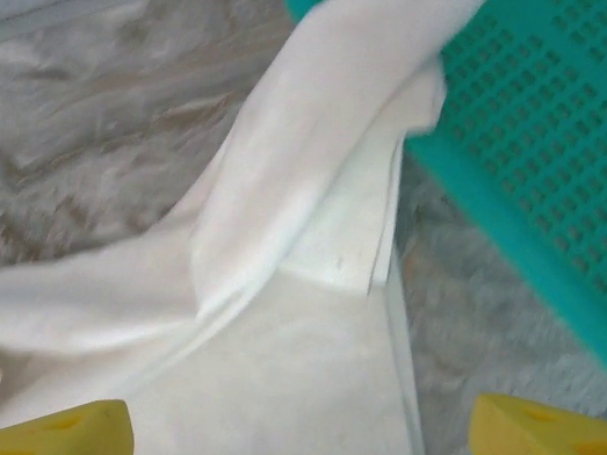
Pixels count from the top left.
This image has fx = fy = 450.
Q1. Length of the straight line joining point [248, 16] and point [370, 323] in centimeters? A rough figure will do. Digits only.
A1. 25

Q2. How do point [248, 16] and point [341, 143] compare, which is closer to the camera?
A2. point [341, 143]

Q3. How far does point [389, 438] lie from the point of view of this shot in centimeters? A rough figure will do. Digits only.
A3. 27

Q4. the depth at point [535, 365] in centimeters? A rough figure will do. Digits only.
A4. 26

